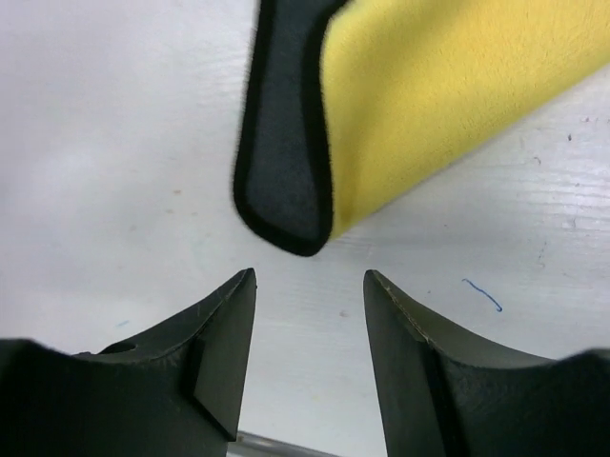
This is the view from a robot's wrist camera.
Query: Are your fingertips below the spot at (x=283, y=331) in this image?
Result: No.
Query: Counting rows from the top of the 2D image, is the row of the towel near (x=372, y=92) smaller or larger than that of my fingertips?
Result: Smaller.
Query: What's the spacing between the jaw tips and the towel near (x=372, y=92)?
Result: 0.082 metres.
